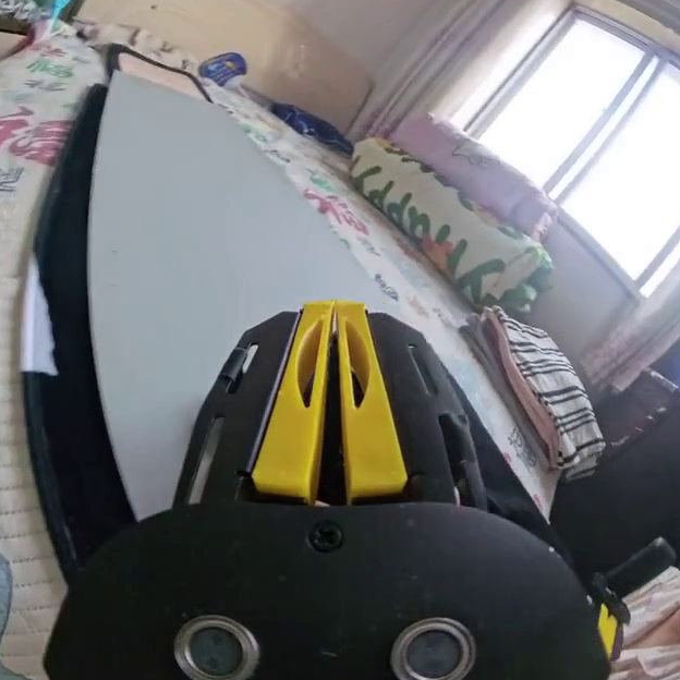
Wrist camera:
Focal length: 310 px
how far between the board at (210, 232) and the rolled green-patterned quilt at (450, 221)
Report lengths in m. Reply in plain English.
distance from the board at (210, 232) to the rolled green-patterned quilt at (450, 221) is roughly 1.35 m
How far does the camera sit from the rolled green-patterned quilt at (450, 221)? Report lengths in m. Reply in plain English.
From the viewpoint of this photo, the rolled green-patterned quilt at (450, 221) is 1.50 m away.
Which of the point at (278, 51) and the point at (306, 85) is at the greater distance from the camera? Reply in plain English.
Of the point at (278, 51) and the point at (306, 85), the one with the larger depth is the point at (306, 85).
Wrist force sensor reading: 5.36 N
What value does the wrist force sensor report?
The wrist force sensor reports 5.36 N.
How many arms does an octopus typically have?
Eight arms.
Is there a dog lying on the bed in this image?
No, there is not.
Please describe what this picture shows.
The picture shows a black gripper with yellow fingers above a long grey panel on a bed with patterned bedding, with folded textiles and a bright window to the right.
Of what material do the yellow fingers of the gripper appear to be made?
They appear to be made of plastic.
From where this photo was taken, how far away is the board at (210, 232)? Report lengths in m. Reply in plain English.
The board at (210, 232) sits 0.54 m from the camera.
